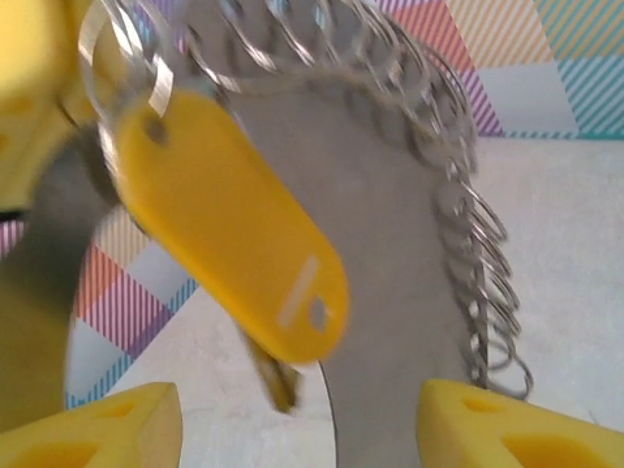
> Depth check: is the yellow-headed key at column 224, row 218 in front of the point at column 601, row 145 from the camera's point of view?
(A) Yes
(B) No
A
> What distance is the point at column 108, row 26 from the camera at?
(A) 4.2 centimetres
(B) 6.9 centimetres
B
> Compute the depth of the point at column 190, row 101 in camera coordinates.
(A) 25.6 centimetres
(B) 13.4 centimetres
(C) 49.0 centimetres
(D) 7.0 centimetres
D
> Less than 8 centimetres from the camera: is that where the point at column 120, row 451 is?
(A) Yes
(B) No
A
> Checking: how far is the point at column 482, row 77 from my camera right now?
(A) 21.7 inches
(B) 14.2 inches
A
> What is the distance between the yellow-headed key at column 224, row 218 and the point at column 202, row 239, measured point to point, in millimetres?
5 millimetres
